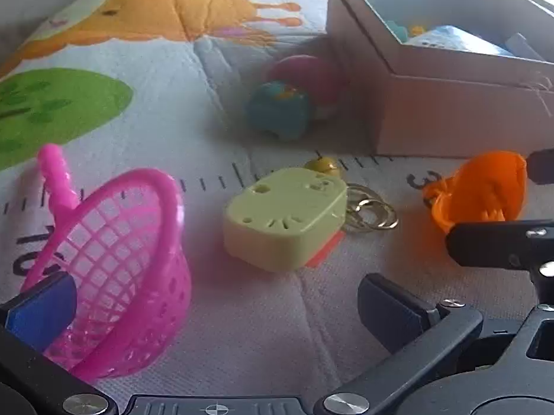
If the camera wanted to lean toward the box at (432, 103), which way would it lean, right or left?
Right.
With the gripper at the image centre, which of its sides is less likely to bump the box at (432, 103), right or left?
Left.
